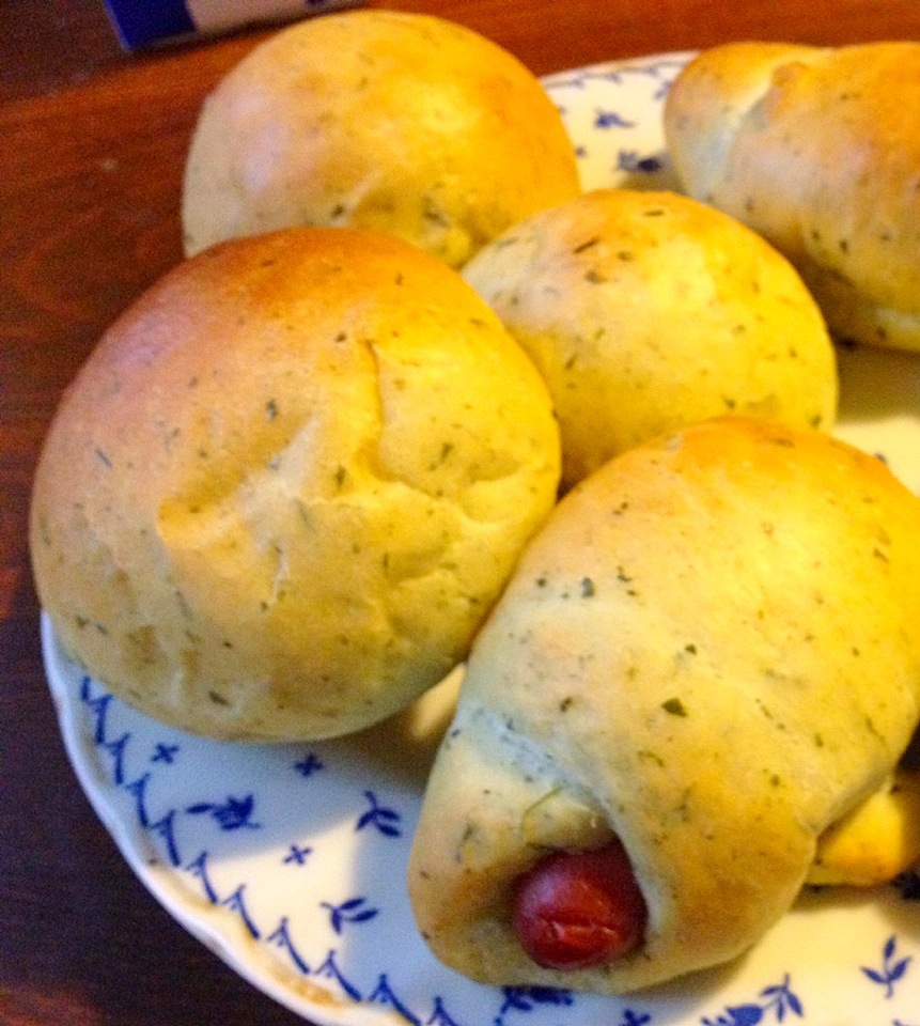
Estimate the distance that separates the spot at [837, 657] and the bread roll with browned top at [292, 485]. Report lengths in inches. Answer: From the spot at [837, 657] to the bread roll with browned top at [292, 485] it is 3.4 inches.
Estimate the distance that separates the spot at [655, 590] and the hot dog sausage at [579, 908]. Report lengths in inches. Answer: From the spot at [655, 590] to the hot dog sausage at [579, 908] it is 1.9 inches.
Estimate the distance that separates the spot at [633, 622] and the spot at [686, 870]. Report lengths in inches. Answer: From the spot at [633, 622] to the spot at [686, 870] it is 1.5 inches.
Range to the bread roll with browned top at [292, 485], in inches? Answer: The camera's distance to the bread roll with browned top at [292, 485] comes out to 9.3 inches.
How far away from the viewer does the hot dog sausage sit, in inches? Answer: The hot dog sausage lies at roughly 8.8 inches from the camera.
